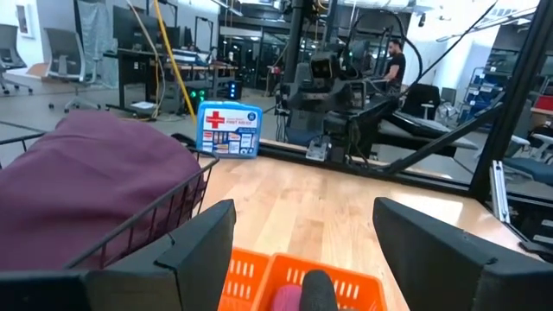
The axial distance from the jaws to the cloth at [102, 165] is 0.164 meters.
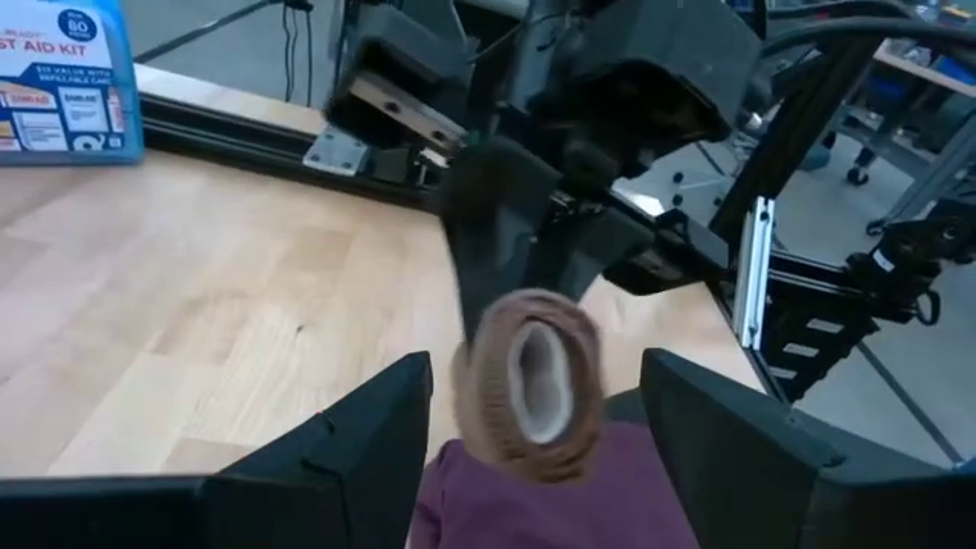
The axial distance from the jaws to the cloth at [485, 510] is 0.067 meters.
